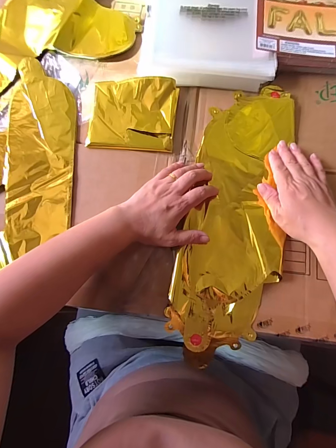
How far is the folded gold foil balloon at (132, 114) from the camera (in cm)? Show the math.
Endpoints: (91, 115), (175, 115)
Real size ≈ 13.6 cm
Size in the image = 175 − 91 = 84 px
Focal length ≈ 260 px
Depth = focal length × real size ÷ size in the image = 260 × 13.6 ÷ 84 = 42.1 cm
